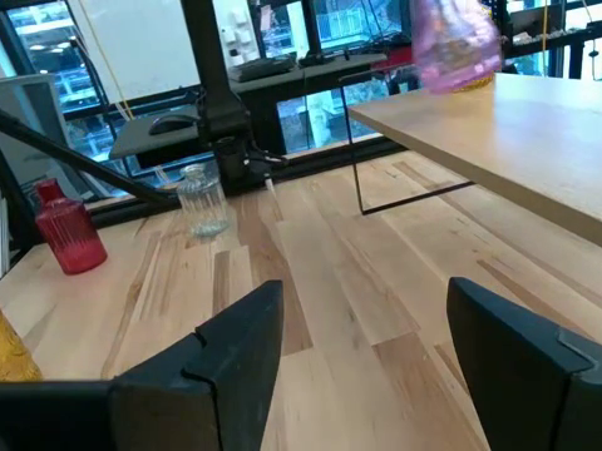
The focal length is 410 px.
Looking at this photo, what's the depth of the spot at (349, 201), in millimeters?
Depth: 607 mm.
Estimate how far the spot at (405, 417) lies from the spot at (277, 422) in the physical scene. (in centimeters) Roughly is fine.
Somewhere around 9 cm.
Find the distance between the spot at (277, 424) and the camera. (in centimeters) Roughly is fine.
I'd say 28 cm.
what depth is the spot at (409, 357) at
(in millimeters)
Around 307 mm.
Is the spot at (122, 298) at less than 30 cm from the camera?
no
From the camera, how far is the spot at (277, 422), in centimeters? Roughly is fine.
28 cm from the camera.
